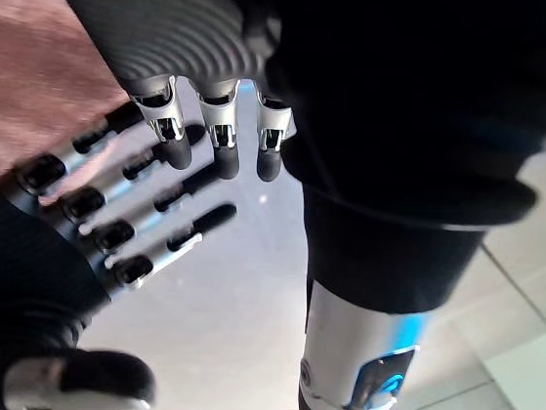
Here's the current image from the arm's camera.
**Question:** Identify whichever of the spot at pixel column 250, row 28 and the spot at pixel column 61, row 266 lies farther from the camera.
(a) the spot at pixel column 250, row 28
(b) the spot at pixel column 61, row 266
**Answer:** (b)

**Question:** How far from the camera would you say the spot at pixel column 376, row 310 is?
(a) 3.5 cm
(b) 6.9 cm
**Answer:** (b)

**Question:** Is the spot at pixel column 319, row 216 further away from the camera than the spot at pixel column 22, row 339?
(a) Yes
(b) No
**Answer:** (b)

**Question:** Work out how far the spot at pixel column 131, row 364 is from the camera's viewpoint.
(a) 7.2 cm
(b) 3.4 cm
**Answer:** (a)

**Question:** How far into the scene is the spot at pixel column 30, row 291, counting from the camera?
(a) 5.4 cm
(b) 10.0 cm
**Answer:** (b)

